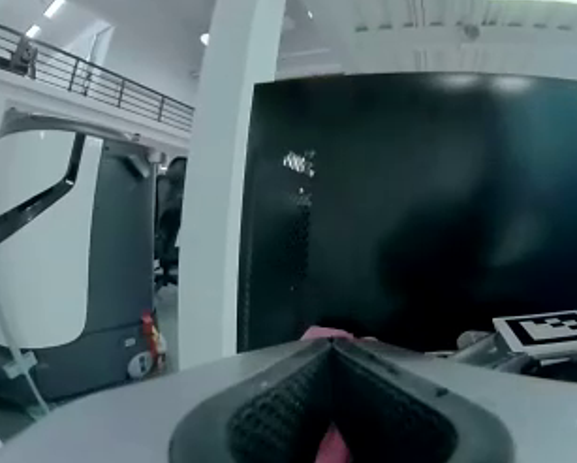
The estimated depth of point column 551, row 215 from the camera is 16.4 cm.
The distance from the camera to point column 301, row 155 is 24.7 cm.
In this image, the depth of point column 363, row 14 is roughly 208.3 cm.
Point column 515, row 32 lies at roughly 168.4 cm from the camera.
